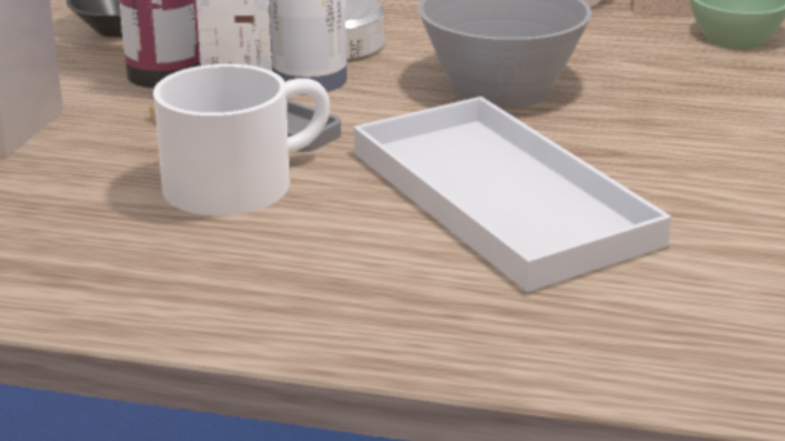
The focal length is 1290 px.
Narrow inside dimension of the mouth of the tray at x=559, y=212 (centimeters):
9.9
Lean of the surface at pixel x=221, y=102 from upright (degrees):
0
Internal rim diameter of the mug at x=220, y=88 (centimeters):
7.7
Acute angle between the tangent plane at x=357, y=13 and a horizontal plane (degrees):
2
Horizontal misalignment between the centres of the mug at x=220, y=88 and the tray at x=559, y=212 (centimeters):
18.1
